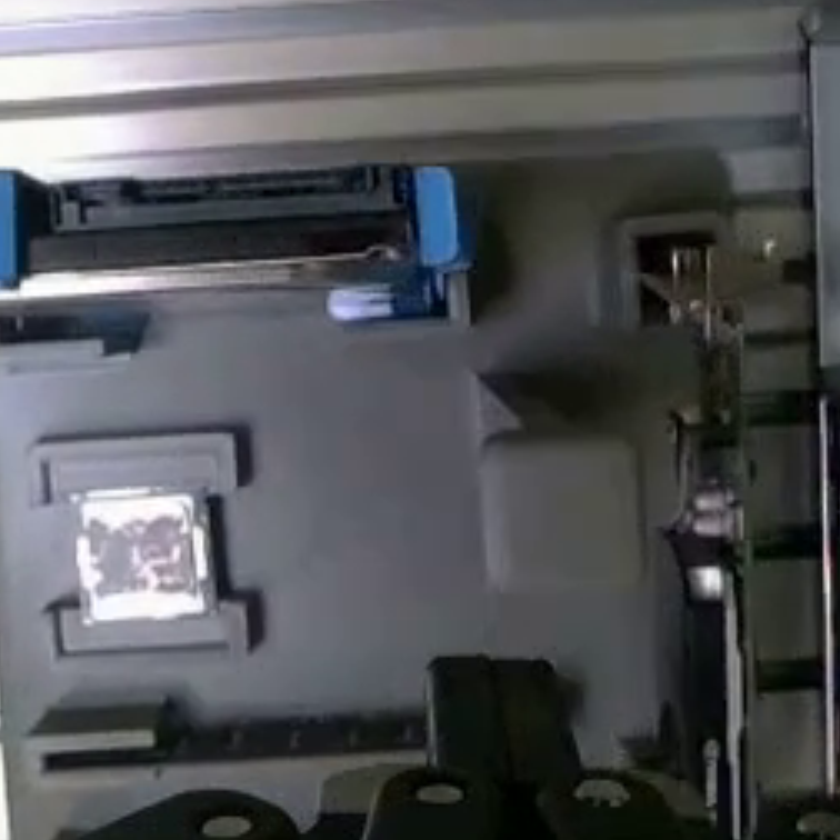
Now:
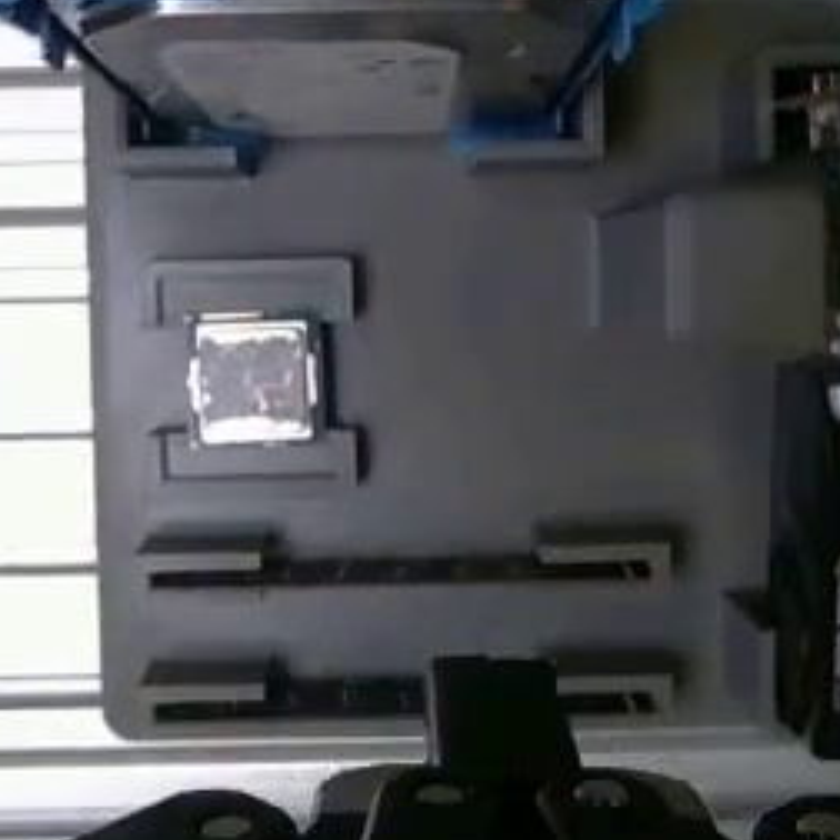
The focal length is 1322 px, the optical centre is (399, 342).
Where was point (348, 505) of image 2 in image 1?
[243, 670]
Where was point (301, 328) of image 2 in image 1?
[187, 503]
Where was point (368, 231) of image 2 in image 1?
[251, 403]
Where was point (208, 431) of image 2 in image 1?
[100, 607]
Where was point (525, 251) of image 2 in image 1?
[407, 413]
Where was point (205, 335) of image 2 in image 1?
[92, 514]
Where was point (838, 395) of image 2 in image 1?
[700, 576]
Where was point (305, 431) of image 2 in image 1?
[196, 604]
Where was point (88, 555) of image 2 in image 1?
out of view
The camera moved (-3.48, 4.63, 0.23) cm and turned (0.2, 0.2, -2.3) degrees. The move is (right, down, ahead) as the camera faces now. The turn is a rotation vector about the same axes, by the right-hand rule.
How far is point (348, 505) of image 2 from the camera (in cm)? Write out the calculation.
Match in image 1: (243, 670)
Lens distortion: small
Corrected for the turn = (243, 670) rotated by (-0.2, -0.2, 2.3) degrees = (225, 668)
Parallax in y = 668 - 505 = 163 px
Pixels from centre = 668 - 342 = 326 px
Depth = (focal length * move down - pixels from centre * move ahead) / parallax = (1322 * 4.63 - 326 * 0.23) / 163 = (6120.86 - 74.98) / 163 = 6045.88 / 163 = 37.1 cm
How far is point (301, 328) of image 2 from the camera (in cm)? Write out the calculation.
Match in image 1: (187, 503)
Lens distortion: small
Corrected for the turn = (187, 503) rotated by (-0.2, -0.2, 2.3) degrees = (176, 499)
Parallax in y = 499 - 328 = 171 px
Pixels from centre = 499 - 342 = 157 px
Depth = (focal length * move down - pixels from centre * move ahead) / parallax = (1322 * 4.63 - 157 * 0.23) / 171 = (6120.86 - 36.11) / 171 = 6084.75 / 171 = 35.6 cm
